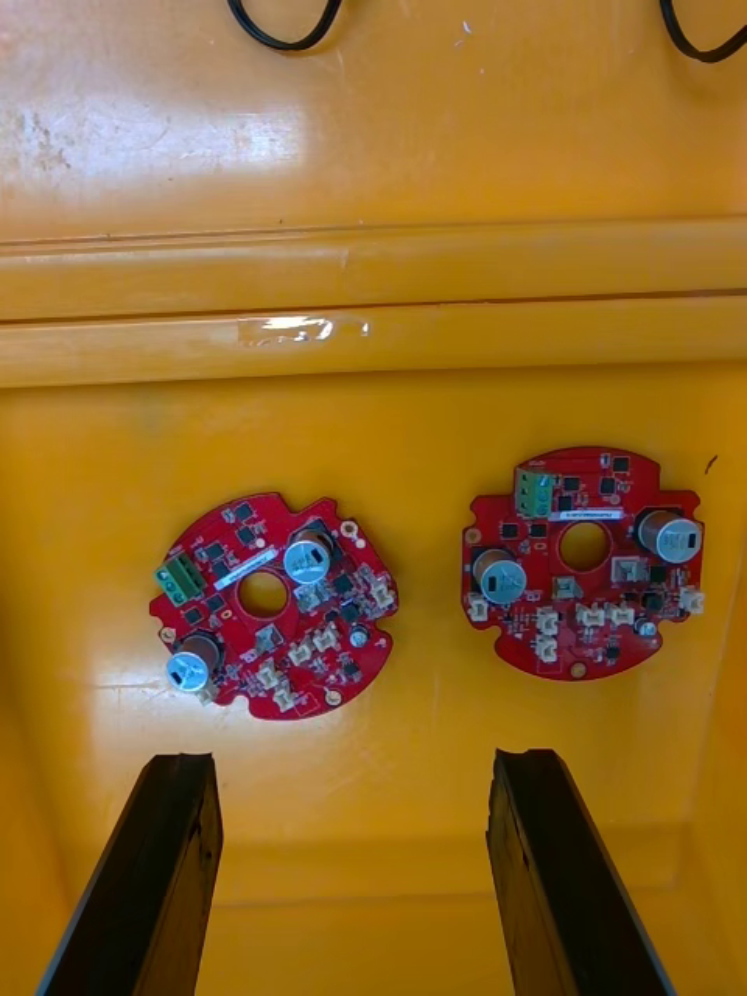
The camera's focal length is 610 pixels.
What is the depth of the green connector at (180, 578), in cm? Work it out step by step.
True size ~ 1.6 cm
Endpoints: (169, 561), (192, 598)
Size in pixels = sqrt((192 - 169)**2 + (598 - 561)**2) = 44 px
Distance from the camera = focal length * true size / size in pixels = 610 * 1.6 / 44 = 22.2 cm
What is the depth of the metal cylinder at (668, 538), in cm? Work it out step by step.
True size ~ 1.6 cm
Endpoints: (661, 557), (678, 515)
Size in pixels = sqrt((678 - 661)**2 + (557 - 515)**2) = 45 px
Distance from the camera = focal length * true size / size in pixels = 610 * 1.6 / 45 = 21.7 cm
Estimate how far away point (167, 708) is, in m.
0.259
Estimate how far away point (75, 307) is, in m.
0.143
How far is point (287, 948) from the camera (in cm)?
28.4
